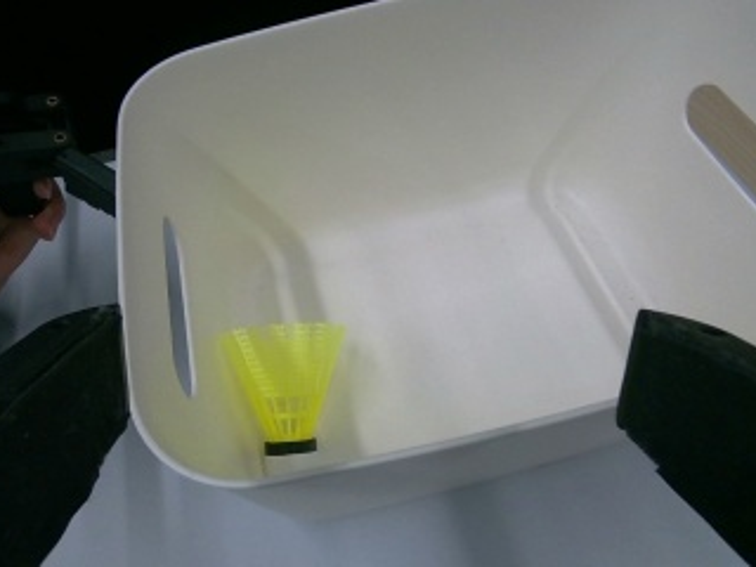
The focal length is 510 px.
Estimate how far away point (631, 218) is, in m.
0.29
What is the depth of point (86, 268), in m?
0.34
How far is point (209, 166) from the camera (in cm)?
25.9
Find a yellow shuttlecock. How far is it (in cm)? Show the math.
Position in the image: (284, 379)
Edges: (281, 323), (294, 453)
Apparent size = sqrt((294 - 281)**2 + (453 - 323)**2) = 131 px
Physical size ~ 6.1 cm
Distance = focal length * physical size / apparent size = 510 * 6.1 / 131 = 23.7 cm
